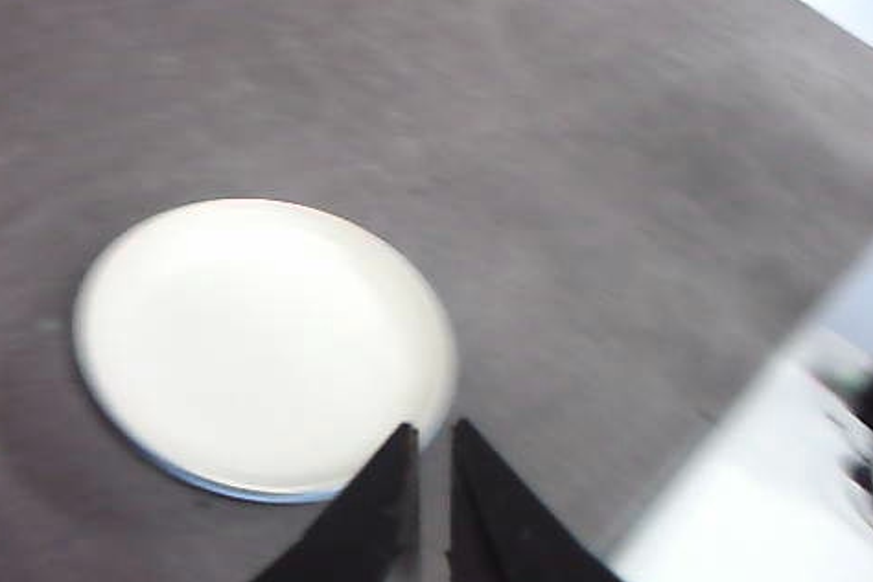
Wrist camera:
Query: How wide must the gripper open to fit around the white plate located at 256,337? Reply in plain English.
Result: The width of the white plate located at 256,337 is 218 millimeters.
Query: The white plate located at 256,337 is how far from the camera? Reply in plain English.
Result: The distance from the camera to the white plate located at 256,337 is 497 millimeters.
